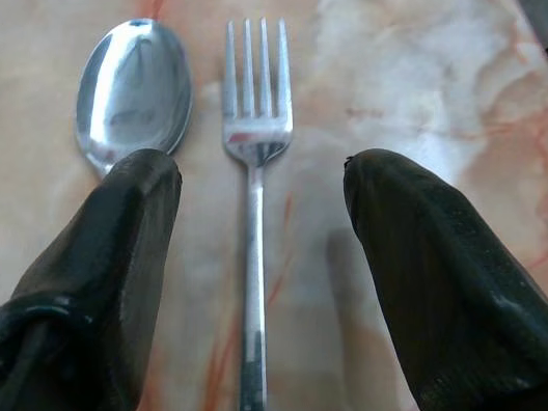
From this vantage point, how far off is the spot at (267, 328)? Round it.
4 inches.
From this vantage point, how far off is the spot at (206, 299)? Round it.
4 inches.
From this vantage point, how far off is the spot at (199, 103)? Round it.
6 inches.
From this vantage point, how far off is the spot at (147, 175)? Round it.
3 inches.
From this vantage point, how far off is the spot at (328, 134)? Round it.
5 inches.
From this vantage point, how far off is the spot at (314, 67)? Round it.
6 inches.
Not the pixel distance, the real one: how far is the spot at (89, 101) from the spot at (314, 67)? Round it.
3 inches.
